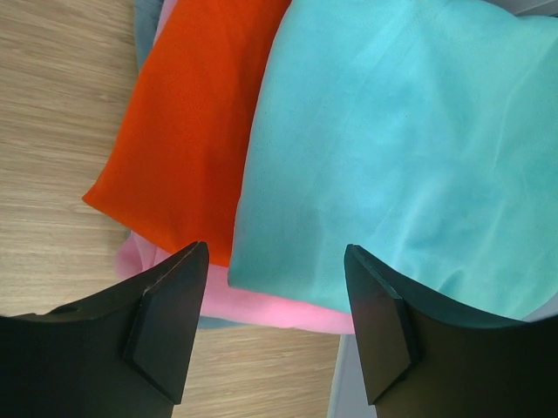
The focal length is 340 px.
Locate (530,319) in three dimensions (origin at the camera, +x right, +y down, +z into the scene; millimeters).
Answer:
(174, 77, 235)

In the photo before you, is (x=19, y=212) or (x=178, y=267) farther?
(x=19, y=212)

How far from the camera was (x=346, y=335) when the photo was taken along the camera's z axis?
0.345 meters

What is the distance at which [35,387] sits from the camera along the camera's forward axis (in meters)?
0.051

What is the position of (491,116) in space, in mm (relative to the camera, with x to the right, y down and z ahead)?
(131, -58, 210)

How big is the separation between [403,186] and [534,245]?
110 millimetres

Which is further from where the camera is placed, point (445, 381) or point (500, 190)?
point (500, 190)

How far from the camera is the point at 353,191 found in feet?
0.616

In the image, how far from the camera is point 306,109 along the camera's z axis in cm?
17.1

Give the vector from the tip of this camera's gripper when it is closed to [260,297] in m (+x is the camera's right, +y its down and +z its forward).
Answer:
(-0.009, 0.035, 0.056)

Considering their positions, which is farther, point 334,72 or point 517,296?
point 517,296

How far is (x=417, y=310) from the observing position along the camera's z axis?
74 millimetres

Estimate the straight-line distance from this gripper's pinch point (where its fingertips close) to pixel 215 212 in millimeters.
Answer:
42

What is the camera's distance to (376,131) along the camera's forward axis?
0.191m

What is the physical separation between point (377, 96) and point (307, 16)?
0.185 ft

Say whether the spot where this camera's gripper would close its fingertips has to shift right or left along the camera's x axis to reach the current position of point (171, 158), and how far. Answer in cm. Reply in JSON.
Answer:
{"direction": "left", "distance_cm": 4.9}

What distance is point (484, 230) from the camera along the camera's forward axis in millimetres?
222

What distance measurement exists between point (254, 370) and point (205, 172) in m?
0.208

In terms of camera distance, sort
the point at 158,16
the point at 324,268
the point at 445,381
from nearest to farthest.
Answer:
the point at 445,381
the point at 324,268
the point at 158,16

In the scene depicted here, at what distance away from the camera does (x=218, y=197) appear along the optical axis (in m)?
0.174

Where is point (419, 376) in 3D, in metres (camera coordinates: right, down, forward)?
(0.029, 0.035, 0.070)

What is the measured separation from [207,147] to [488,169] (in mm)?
177

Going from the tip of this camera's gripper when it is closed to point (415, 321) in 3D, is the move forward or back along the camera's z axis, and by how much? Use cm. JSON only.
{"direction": "back", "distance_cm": 7.7}

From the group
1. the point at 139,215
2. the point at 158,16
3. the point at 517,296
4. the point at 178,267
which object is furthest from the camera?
the point at 517,296

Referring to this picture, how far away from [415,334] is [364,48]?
15.9 cm

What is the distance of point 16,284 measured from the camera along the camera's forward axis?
212 millimetres

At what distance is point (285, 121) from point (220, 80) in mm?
42
